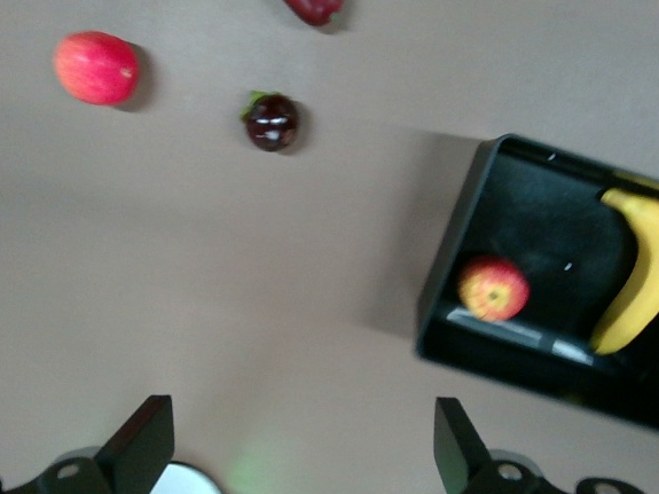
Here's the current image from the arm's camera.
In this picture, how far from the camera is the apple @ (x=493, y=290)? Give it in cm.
47 centimetres
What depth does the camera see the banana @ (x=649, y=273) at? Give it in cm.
48 centimetres
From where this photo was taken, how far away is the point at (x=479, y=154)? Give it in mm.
469 millimetres
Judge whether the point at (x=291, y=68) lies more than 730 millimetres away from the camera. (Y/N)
N
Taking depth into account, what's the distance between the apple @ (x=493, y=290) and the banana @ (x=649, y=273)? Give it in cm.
17 centimetres
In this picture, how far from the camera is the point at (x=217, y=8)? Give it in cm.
48 centimetres
